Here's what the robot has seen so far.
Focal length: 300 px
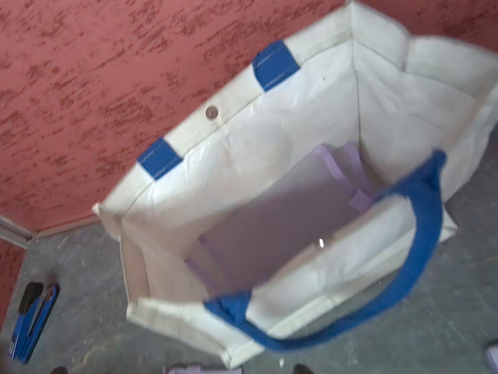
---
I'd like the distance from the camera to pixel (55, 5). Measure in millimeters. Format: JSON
{"value_mm": 313}
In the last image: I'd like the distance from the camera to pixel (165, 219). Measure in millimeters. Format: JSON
{"value_mm": 361}
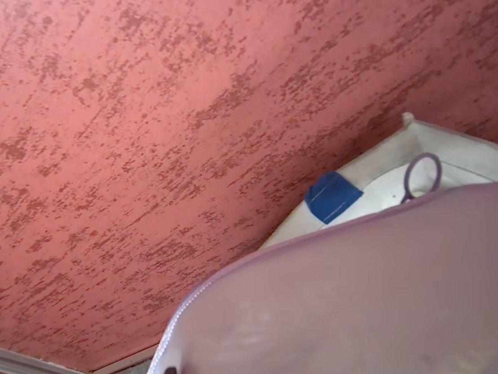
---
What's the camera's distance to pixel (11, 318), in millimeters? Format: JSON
{"value_mm": 481}
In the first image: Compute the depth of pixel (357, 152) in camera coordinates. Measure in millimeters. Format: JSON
{"value_mm": 424}
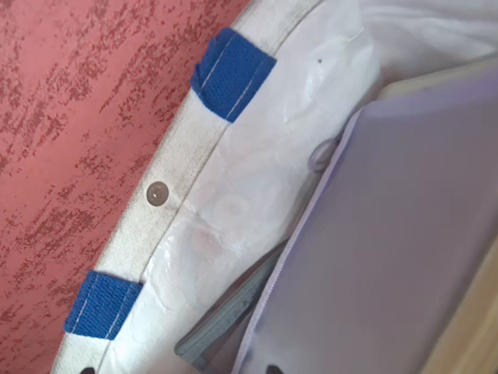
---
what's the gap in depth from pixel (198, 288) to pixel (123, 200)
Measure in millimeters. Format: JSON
{"value_mm": 96}
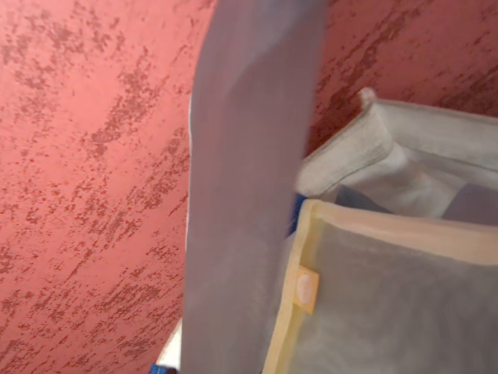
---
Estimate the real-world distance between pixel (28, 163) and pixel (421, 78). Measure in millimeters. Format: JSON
{"value_mm": 286}
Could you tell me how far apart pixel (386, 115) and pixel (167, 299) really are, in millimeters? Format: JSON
{"value_mm": 299}
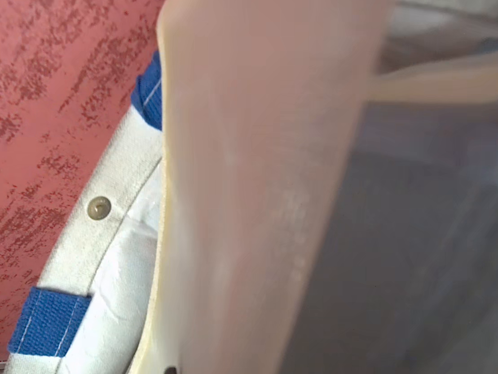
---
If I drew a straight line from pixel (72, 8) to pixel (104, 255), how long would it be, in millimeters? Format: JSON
{"value_mm": 128}
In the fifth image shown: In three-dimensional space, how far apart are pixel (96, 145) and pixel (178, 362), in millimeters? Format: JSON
{"value_mm": 189}
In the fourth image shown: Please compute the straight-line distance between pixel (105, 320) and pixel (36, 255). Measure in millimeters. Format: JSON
{"value_mm": 150}
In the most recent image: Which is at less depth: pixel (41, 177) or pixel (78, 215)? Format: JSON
{"value": "pixel (78, 215)"}
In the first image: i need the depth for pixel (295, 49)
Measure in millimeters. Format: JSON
{"value_mm": 325}
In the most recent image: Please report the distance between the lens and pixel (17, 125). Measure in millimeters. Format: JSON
{"value_mm": 182}
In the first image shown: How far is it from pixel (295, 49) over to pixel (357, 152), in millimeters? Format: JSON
{"value_mm": 157}
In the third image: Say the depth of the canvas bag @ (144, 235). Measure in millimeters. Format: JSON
{"value_mm": 170}
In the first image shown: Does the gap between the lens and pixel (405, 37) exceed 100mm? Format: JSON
{"value": true}
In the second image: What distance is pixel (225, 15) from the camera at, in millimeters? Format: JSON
{"value_mm": 246}
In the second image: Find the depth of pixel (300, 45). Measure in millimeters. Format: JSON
{"value_mm": 276}
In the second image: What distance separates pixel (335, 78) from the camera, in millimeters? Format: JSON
{"value_mm": 304}
